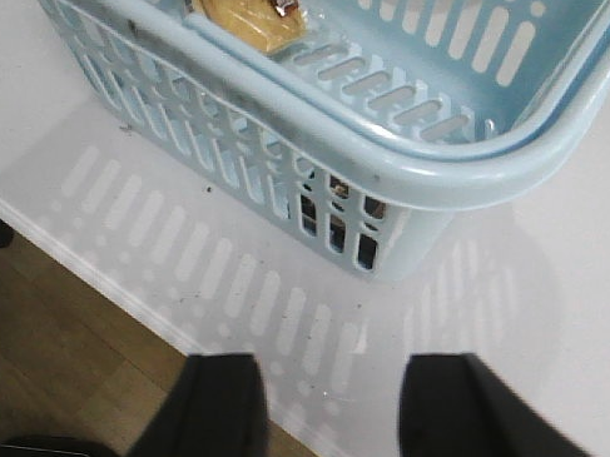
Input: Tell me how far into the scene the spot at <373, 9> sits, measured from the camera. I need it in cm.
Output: 44.7 cm
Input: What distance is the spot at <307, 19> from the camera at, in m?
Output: 0.477 m
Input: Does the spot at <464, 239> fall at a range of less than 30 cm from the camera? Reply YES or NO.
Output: NO
